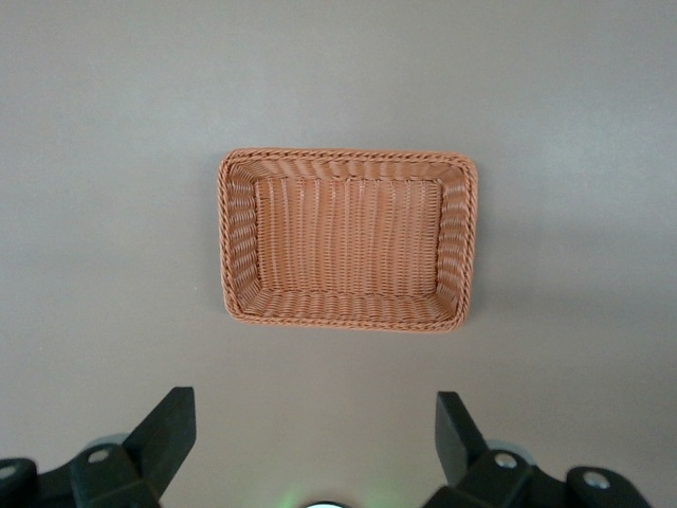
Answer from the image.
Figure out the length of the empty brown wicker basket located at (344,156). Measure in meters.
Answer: 0.346 meters.
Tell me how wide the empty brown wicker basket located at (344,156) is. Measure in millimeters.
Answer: I'd put it at 244 millimeters.
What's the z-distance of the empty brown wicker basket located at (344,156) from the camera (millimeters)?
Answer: Roughly 535 millimeters from the viewpoint.
